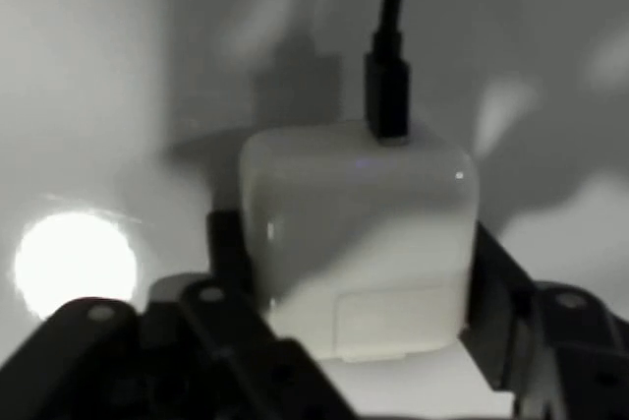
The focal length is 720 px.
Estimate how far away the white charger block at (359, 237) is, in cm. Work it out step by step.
True size ≈ 4.9 cm
Opposite edges: (359, 122), (359, 359)
Size in the image = 359 - 122 = 237 px
Depth = focal length × true size / size in the image = 720 × 4.9 / 237 = 14.9 cm
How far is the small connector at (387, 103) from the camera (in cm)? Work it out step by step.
True size ≈ 2.2 cm
Opposite edges: (387, 32), (387, 145)
Size in the image = 145 - 32 = 113 px
Depth = focal length × true size / size in the image = 720 × 2.2 / 113 = 14.0 cm
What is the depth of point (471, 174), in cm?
14.0
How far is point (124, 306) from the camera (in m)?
0.119
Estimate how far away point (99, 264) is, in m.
0.178
